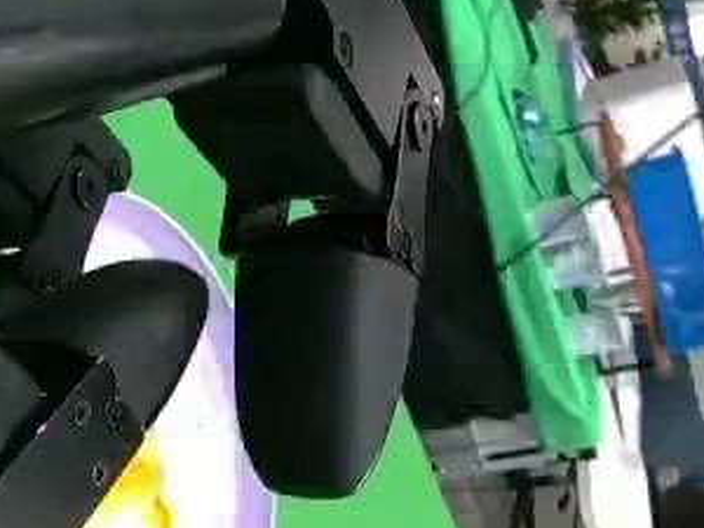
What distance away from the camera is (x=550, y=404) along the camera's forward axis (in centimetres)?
101.7

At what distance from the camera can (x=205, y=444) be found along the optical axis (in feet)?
1.388

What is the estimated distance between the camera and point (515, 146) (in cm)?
98.0

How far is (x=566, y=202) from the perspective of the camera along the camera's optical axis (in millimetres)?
1021

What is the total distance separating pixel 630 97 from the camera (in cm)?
191.0

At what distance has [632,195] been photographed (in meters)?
1.032

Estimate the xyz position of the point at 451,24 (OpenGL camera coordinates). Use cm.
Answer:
(9.3, 22.7, -89.0)

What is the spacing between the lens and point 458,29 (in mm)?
900

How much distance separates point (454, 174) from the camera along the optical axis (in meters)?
0.960

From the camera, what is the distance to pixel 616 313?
1.056 meters
